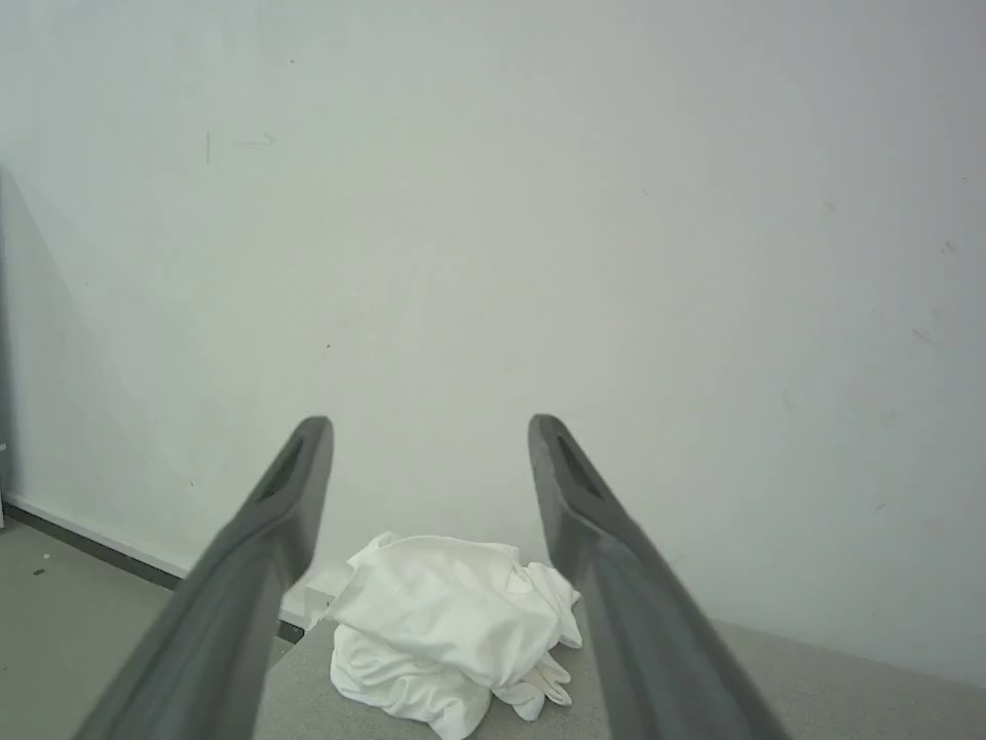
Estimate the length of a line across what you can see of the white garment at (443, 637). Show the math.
Real size ≈ 15.3 cm
Opposite edges: (339, 624), (548, 652)
Size in pixels = sqrt((548 - 339)^2 + (652 - 624)^2) = 211 px
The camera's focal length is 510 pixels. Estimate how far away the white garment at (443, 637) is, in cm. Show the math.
Distance from the camera = focal length * real size / size in pixels = 510 * 15.3 / 211 = 37.0 cm
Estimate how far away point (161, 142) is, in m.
0.886
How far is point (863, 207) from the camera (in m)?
0.516
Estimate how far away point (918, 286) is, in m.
0.508
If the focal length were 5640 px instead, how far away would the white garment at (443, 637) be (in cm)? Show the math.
Distance from the camera = focal length * real size / size in pixels = 5640 * 15.3 / 211 = 409.0 cm
